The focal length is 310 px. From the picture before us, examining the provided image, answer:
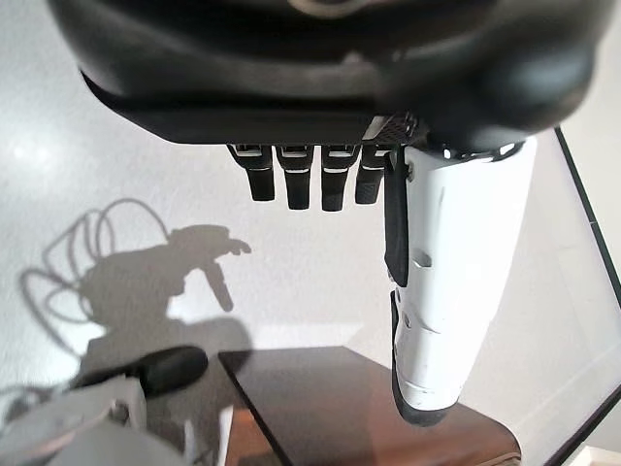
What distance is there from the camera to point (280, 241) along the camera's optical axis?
66.1 cm

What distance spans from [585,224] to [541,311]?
608mm

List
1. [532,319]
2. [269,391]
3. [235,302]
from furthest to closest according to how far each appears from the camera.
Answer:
[532,319]
[235,302]
[269,391]

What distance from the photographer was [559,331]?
1087mm

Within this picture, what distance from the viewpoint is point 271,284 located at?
0.627m

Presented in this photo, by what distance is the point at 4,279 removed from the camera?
436 mm

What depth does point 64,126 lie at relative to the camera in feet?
1.696

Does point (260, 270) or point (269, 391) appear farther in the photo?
point (260, 270)

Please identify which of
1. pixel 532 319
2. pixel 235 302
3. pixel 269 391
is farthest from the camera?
pixel 532 319

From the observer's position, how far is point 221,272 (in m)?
0.586

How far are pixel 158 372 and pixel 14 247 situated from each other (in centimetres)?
27.6

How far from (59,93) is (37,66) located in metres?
0.055

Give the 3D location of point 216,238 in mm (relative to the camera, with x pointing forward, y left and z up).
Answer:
(596, 194, -17)

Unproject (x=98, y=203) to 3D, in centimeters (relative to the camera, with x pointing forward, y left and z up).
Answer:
(51.5, 36.1, 4.3)

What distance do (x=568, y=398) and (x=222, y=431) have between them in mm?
1116

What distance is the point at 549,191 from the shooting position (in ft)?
4.254

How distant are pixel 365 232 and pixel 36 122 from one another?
656mm

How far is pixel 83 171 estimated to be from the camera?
0.516 m

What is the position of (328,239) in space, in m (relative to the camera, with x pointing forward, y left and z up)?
(0.720, -0.022, -0.023)

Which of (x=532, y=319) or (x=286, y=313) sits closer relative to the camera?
(x=286, y=313)

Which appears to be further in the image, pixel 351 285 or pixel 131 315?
pixel 351 285

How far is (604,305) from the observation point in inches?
50.52

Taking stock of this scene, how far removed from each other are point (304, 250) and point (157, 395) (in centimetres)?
36.0
